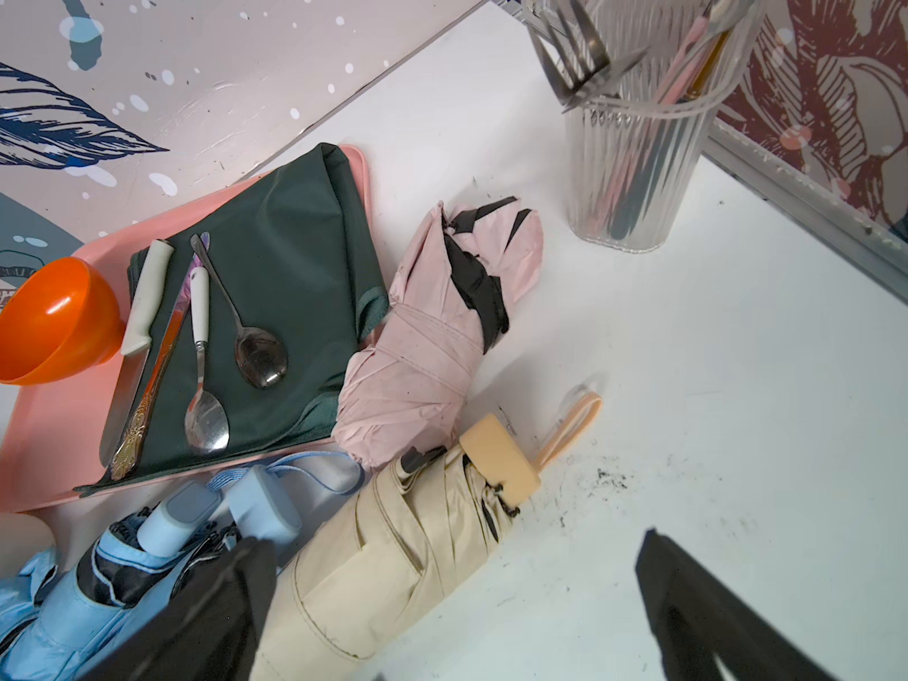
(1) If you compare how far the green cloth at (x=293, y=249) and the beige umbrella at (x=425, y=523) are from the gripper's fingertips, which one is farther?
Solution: The green cloth.
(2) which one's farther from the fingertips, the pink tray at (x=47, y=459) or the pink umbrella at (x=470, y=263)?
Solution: The pink tray.
